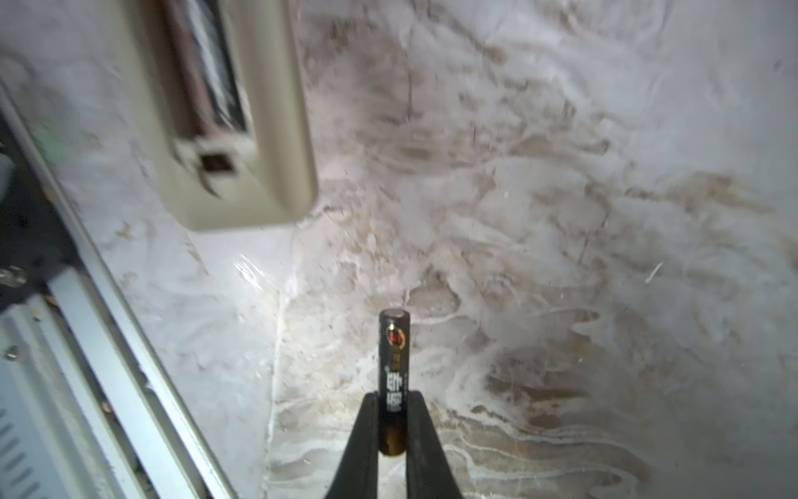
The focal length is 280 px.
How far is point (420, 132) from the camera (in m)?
0.216
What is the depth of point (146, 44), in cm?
7.2
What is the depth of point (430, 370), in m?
0.190
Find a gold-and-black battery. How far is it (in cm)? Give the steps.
Position in the image: (395, 317)
Edges: (393, 455), (394, 308)
Size in the image = sqrt((394 - 393)^2 + (455 - 308)^2) = 147 px
Actual size: about 4.3 cm
Depth = focal length * actual size / size in the image = 280 * 4.3 / 147 = 8.2 cm
